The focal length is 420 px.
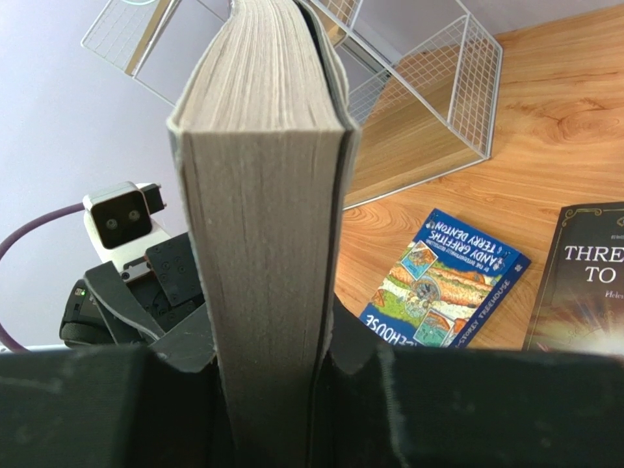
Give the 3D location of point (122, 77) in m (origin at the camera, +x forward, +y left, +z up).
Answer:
(0.718, 0.337, 0.279)

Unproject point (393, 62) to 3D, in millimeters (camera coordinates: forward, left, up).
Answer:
(832, -158, 336)

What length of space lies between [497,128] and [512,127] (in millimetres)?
22

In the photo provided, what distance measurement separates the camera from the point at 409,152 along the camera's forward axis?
26.14 inches

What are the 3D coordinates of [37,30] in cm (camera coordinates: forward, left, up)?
(65.3, 45.4, 33.6)

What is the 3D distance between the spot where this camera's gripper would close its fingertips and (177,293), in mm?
179

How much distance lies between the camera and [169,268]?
0.310 meters

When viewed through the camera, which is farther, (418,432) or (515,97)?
(515,97)

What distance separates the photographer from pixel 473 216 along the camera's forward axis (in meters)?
0.520

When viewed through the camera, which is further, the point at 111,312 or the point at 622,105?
the point at 622,105

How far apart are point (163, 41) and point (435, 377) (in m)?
0.838

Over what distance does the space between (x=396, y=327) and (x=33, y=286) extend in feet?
2.176

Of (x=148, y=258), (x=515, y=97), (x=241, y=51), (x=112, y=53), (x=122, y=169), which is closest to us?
(x=241, y=51)

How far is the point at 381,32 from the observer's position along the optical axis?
0.776 meters

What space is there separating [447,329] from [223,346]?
0.416 meters

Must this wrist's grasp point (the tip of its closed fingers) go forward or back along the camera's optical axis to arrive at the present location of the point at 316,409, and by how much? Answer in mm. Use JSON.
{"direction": "back", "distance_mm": 72}

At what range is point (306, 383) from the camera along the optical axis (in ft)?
0.238

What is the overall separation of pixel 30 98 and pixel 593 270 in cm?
81.8

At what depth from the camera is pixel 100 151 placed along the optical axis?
0.730 m

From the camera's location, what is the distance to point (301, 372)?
71mm

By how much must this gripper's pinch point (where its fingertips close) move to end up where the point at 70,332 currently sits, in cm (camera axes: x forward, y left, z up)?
(19.8, 19.8, -6.9)

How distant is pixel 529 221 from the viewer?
458mm

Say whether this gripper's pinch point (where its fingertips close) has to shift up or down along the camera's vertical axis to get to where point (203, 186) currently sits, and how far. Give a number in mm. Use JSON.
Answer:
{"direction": "up", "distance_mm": 22}

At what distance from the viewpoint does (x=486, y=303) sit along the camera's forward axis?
432 millimetres

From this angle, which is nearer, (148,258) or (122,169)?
(148,258)

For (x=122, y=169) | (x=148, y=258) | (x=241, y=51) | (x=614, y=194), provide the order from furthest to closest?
(x=122, y=169) > (x=614, y=194) > (x=148, y=258) > (x=241, y=51)

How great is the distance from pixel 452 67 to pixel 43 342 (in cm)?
88.1
